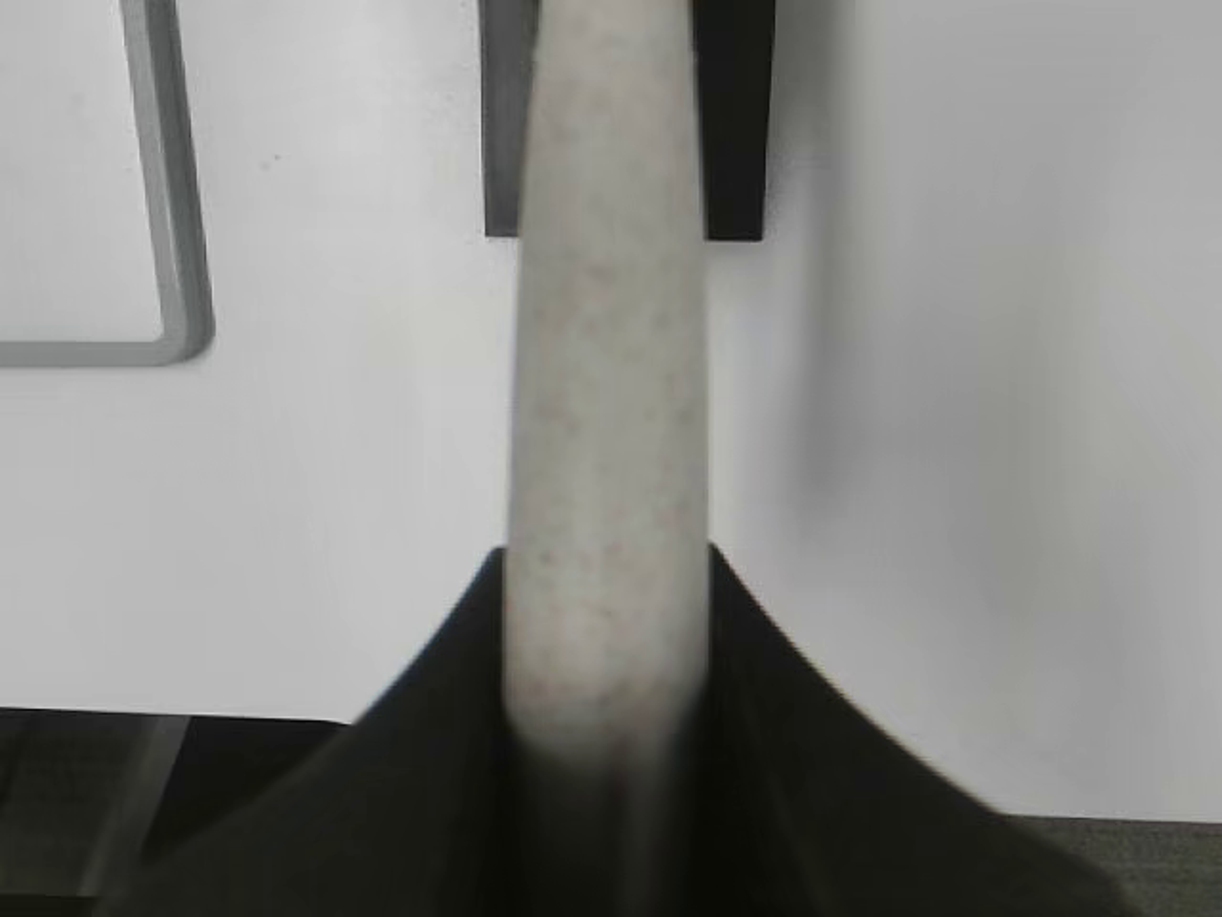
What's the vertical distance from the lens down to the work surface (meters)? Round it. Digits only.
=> 0.27
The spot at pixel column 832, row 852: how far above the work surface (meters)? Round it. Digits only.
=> 0.22
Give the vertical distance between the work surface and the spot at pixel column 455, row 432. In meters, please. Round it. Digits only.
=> 0.00
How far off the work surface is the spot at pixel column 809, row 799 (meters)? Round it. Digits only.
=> 0.21
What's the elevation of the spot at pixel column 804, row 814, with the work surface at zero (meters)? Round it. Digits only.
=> 0.22
